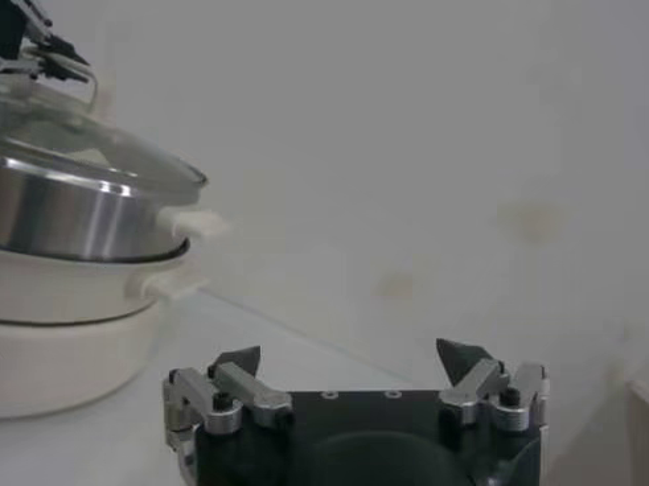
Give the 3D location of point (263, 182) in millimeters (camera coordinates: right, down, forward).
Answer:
(-101, -100, 731)

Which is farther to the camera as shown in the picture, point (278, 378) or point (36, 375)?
point (278, 378)

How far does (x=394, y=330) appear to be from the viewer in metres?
0.719

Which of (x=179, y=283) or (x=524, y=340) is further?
(x=524, y=340)

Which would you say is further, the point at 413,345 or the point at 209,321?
the point at 413,345

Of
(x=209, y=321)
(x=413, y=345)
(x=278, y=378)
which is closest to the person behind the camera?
(x=278, y=378)

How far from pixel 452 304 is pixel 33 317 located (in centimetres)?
56.6

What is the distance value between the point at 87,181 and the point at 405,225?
1.592 feet

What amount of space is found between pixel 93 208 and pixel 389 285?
48.7 centimetres

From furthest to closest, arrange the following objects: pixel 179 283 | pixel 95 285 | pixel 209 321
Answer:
1. pixel 209 321
2. pixel 179 283
3. pixel 95 285

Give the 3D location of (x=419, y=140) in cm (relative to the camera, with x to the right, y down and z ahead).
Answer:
(14.8, -15.8, 67.5)

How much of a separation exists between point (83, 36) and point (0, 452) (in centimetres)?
68.1

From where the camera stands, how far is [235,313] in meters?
0.711

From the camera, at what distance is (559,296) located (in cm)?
67.1

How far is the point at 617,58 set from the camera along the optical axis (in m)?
0.617

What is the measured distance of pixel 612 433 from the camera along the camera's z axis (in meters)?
0.686

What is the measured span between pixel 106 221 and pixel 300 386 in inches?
13.38

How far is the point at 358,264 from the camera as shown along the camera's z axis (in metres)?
0.713

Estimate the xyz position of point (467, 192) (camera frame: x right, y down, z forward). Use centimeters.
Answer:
(22.1, -7.9, 67.3)

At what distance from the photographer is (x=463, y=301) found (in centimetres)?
69.5

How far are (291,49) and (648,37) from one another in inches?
20.41

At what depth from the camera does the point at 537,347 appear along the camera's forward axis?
68.7cm

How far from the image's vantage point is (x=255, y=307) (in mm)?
746
